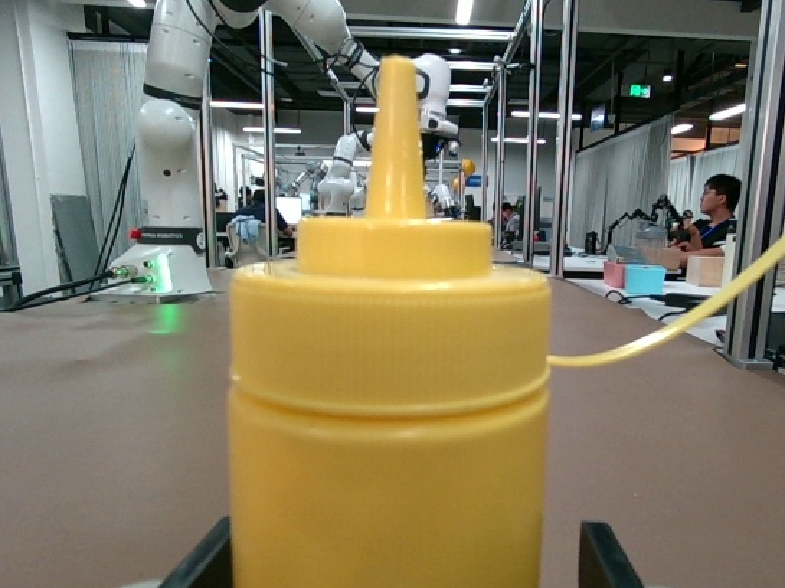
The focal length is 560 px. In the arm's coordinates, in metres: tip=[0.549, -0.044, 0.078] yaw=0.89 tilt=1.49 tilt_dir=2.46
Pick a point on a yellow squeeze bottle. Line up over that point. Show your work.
Yellow squeeze bottle: at (388, 392)
Spot straight below the gripper: below the image
Error right in the image ≈ -0.001 m
Error up in the image ≈ -0.065 m (as if seen from straight overhead; perspective puts the point's pixel above the landing spot)
Image right, in the arm's axes = (cos(yaw), sin(yaw)) = (cos(0.89), sin(0.89)) = (0.629, 0.777)
Image up, in the arm's axes = (-sin(yaw), cos(yaw)) = (-0.777, 0.629)
Move = error right × image right + error up × image up = -0.001 × (0.629, 0.777) + (-0.065) × (-0.777, 0.629) = (0.050, -0.042) m
Goal = tip + move = (0.549, -0.044) + (0.050, -0.042) = (0.599, -0.086) m
Length of the move = √(0.050² + (-0.042)²) = 0.065 m
Already lined up (within 0.02 m)? 0.065 ≥ 0.02, so no
